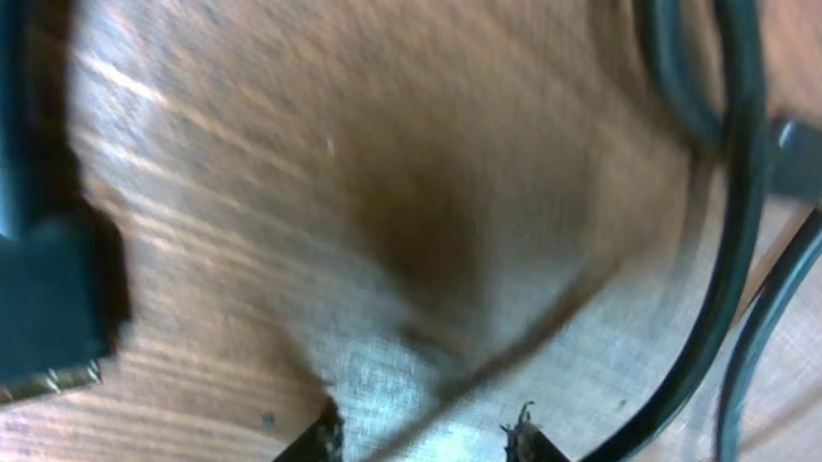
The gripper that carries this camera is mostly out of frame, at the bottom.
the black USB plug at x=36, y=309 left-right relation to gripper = left
